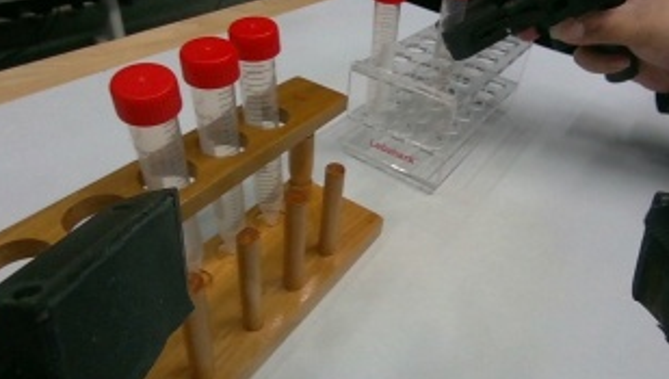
the spot at x=50, y=63 observed depth (m) = 0.481
the wooden rack at x=308, y=105 observed depth (m) = 0.243
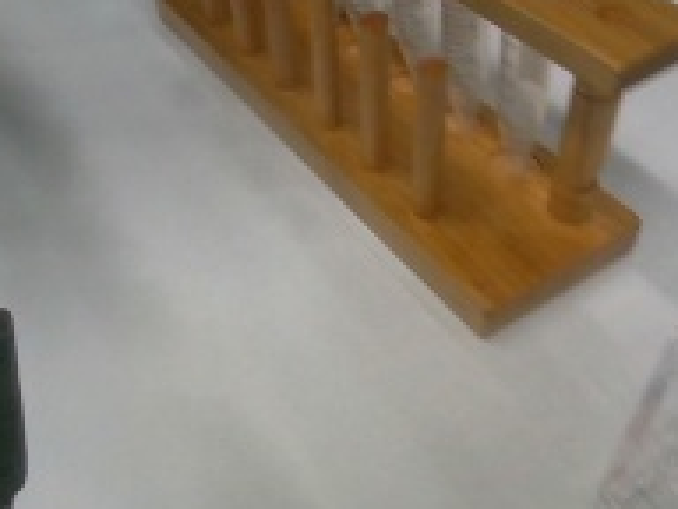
the spot at x=15, y=256 observed depth (m) = 0.274
the spot at x=171, y=259 observed depth (m) = 0.271
